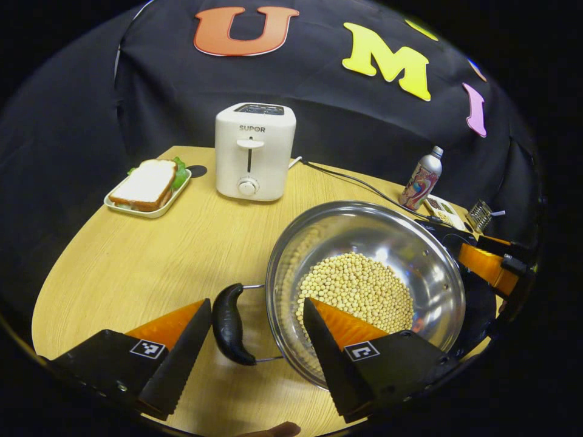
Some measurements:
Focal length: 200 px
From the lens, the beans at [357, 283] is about 229 mm away.
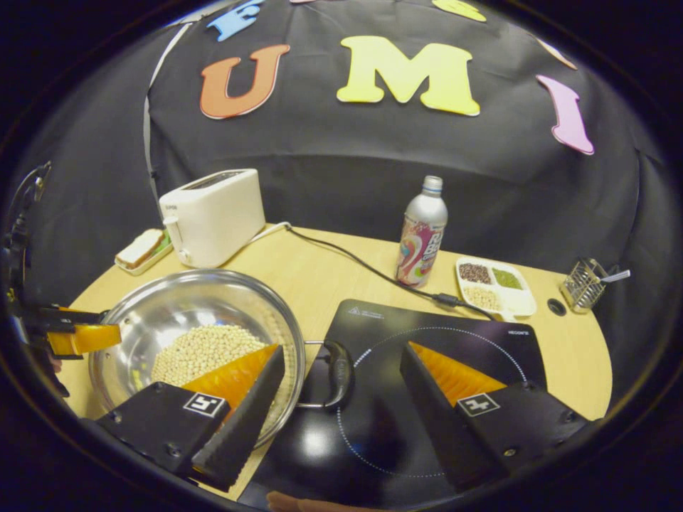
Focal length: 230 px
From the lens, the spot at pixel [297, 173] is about 600 mm away.
